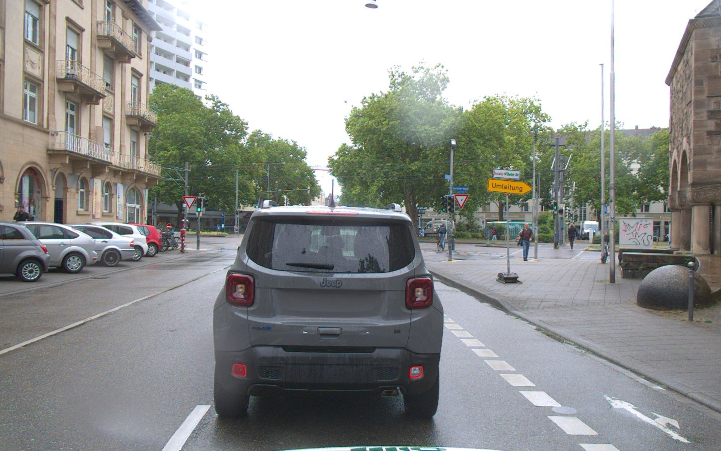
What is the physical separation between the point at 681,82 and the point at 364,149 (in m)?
58.6

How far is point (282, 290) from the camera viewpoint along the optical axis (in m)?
4.31

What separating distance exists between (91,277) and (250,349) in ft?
53.4

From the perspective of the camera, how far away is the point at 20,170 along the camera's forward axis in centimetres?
2708

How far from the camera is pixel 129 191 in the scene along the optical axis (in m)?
41.3

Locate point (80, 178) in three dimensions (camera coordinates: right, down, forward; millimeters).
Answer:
(-15776, -2291, 33415)

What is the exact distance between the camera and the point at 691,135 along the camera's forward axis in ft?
55.4

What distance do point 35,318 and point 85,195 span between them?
88.5ft

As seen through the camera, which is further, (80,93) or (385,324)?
(80,93)

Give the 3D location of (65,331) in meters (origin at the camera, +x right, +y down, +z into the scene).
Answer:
(-4.52, 1.56, 9.10)

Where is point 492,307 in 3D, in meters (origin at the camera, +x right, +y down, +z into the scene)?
(2.59, 1.67, 12.45)

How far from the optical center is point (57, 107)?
1212 inches

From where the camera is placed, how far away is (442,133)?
68949 mm

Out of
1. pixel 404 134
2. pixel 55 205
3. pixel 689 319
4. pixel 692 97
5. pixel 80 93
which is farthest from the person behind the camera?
pixel 404 134

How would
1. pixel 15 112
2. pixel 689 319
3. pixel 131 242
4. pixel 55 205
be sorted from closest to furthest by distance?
1. pixel 689 319
2. pixel 131 242
3. pixel 15 112
4. pixel 55 205

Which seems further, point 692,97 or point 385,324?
point 692,97

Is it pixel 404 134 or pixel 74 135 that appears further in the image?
pixel 404 134

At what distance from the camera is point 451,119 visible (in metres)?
69.7

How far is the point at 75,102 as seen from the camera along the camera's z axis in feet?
108

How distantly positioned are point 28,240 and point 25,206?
13.9 metres

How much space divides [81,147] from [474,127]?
4770 cm

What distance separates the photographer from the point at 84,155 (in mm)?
31787

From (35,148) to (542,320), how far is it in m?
26.4
